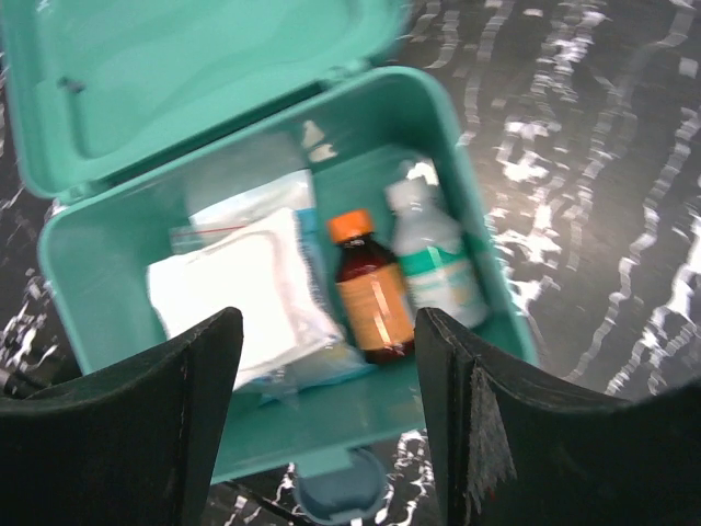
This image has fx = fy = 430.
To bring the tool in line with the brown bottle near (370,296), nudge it right.
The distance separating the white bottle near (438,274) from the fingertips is five inches.
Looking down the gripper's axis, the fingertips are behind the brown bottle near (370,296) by three inches.
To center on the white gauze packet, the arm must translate left.
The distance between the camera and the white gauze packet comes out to ten inches.
